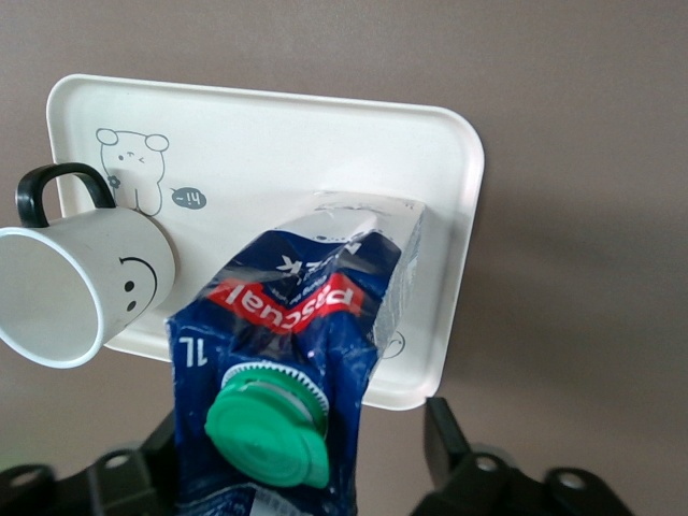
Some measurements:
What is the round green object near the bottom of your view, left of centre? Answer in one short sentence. It is a green plastic screw cap.
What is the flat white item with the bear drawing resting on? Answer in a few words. A plain brownish-grey surface.
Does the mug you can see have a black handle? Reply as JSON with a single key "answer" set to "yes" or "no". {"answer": "yes"}
Which of these two is further from the camera: the carton located at (x=290, y=323), the surface at (x=486, y=138)? Tell me briefly. Farther: the surface at (x=486, y=138)
what is distance of the surface at (x=86, y=104) to the camera
Tell me briefly. 30 cm.
